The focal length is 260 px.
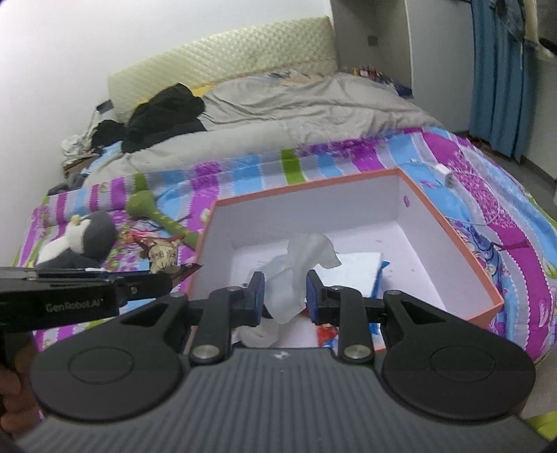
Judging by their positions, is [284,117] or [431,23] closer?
[284,117]

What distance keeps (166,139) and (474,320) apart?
44.50 inches

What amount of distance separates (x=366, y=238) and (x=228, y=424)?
18.06 inches

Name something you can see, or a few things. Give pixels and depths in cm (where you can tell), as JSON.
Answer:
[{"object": "white cable", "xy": [449, 174]}, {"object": "green plush stick", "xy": [157, 216], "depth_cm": 61.3}]

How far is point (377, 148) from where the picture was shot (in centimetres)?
68.7

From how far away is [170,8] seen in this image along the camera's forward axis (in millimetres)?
1371

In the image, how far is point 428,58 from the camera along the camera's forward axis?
1414mm

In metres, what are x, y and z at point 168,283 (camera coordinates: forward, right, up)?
(0.168, -0.082, -0.048)

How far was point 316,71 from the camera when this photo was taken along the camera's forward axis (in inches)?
69.60

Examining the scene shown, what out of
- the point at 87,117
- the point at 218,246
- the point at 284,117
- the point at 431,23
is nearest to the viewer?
the point at 218,246

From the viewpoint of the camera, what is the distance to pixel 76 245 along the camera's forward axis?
1.595 ft

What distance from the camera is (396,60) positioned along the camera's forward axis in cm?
159.7

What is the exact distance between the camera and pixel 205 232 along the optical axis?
380 millimetres

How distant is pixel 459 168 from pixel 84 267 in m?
0.988

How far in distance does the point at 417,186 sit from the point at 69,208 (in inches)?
42.12

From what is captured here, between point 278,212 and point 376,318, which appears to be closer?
point 376,318

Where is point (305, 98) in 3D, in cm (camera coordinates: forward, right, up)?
(96.0, 9.0, 46.8)

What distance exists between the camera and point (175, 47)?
156.5cm
